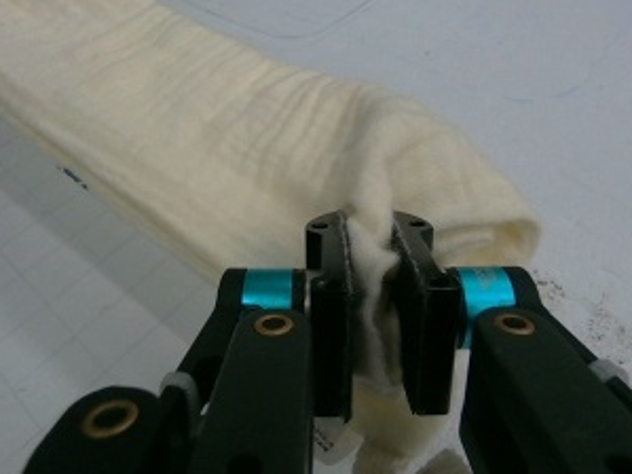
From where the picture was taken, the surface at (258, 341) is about 7 centimeters away.
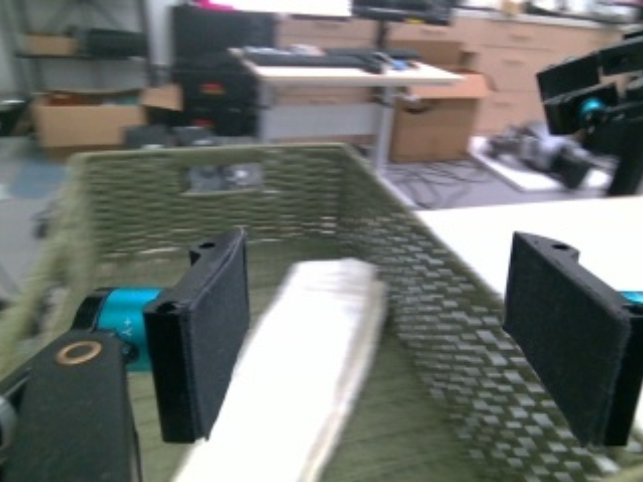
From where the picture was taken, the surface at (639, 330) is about 6 centimeters away.
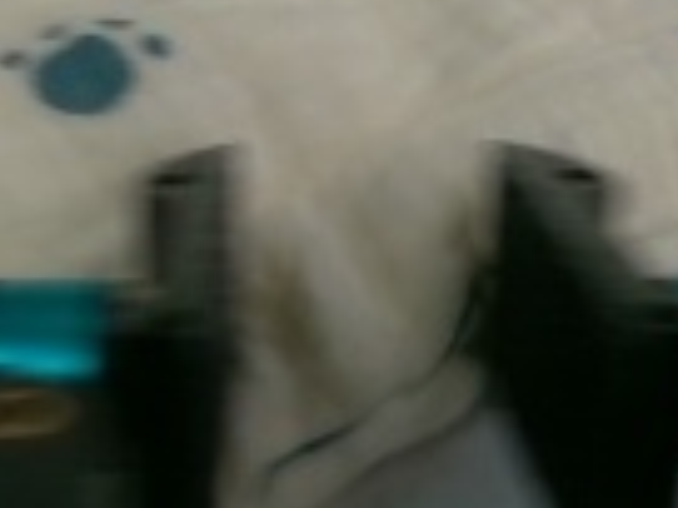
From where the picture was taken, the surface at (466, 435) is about 10 centimeters away.
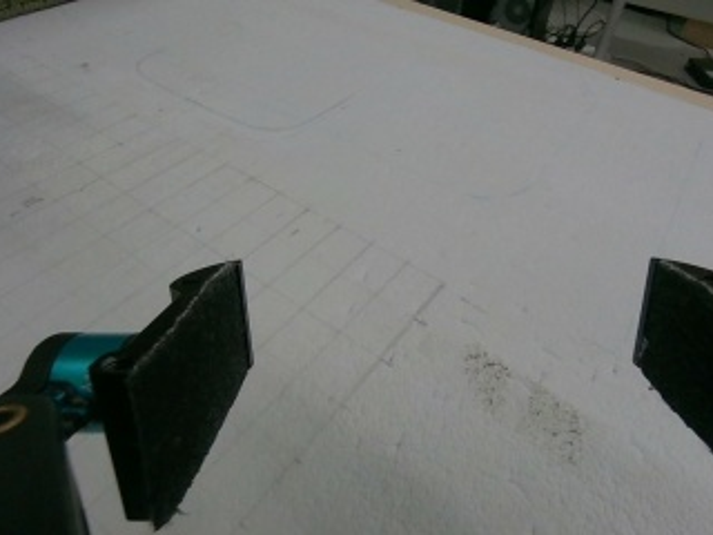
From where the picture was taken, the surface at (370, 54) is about 37 centimeters away.
